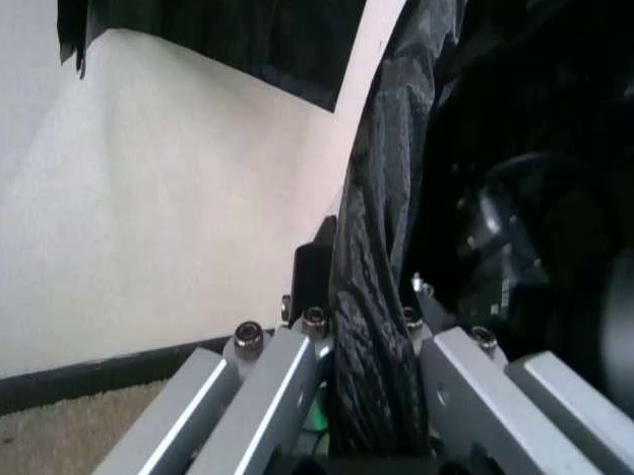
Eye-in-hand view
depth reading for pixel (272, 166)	44.5 centimetres
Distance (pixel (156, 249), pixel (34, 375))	21.3 centimetres
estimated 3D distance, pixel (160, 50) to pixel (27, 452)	42.4 centimetres
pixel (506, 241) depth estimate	18.0 centimetres
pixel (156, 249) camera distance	42.9 centimetres
